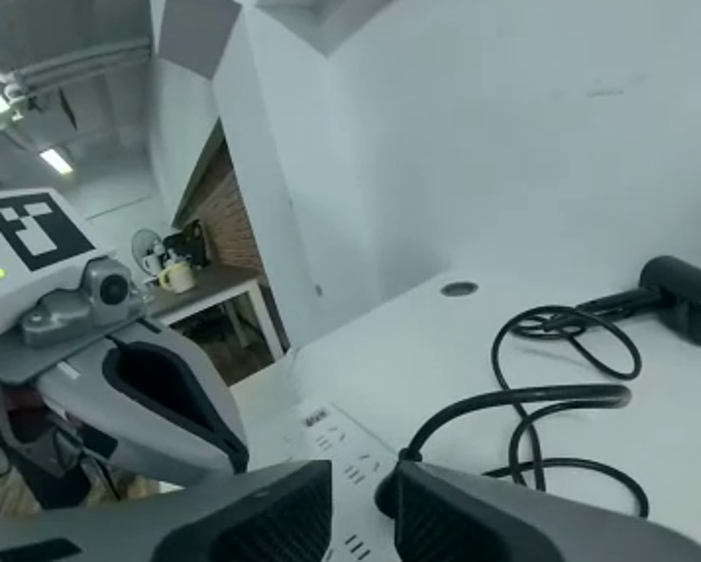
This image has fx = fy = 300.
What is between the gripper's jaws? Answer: The end of a black cable
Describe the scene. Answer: A gripper is over a white table next to a plain white wall, with a black cable and a white power strip in front of it. A dark hair dryer lies on the right, and another gripper-like device with a black-and-white marker is on the left. In the background are a table with a yellow mug, a fan and a brick wall.
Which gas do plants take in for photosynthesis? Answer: Carbon dioxide
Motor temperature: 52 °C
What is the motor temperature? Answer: 52 °C
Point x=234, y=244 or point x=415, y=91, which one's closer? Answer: point x=415, y=91
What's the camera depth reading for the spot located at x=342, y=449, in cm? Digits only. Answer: 20.5
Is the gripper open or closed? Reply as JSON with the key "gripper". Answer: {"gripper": "open"}
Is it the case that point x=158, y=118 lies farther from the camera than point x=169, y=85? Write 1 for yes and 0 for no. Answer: 1
